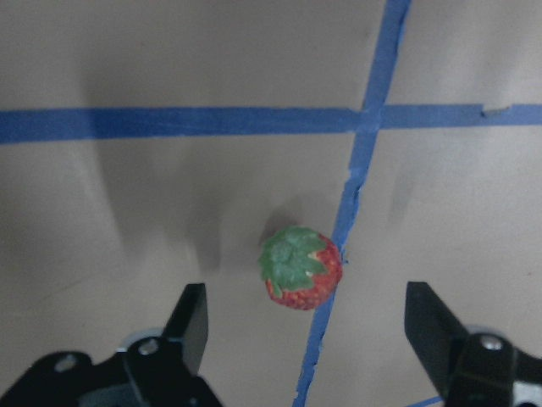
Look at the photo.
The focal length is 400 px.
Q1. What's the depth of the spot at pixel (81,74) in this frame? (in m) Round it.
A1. Approx. 0.11 m.

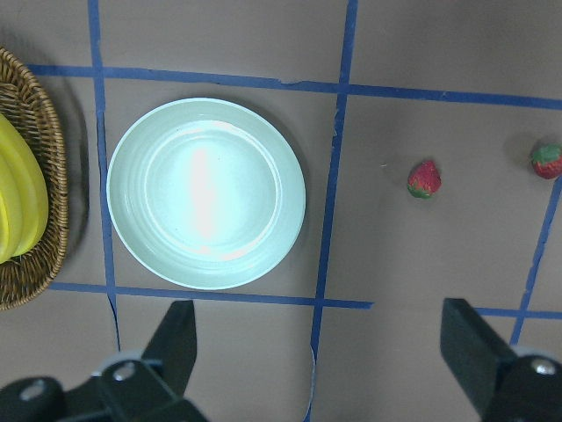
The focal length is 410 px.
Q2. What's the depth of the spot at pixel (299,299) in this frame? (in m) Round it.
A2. Approx. 0.47 m.

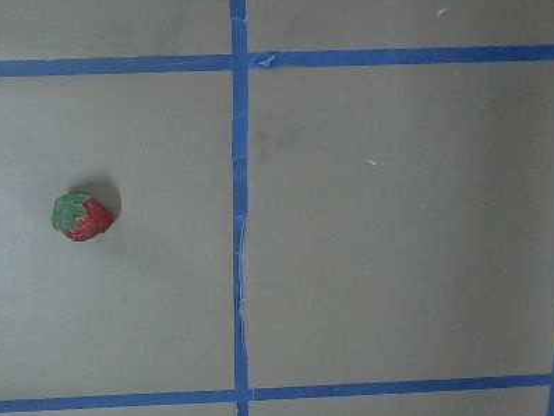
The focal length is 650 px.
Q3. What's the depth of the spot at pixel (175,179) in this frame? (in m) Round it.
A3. Approx. 0.42 m.

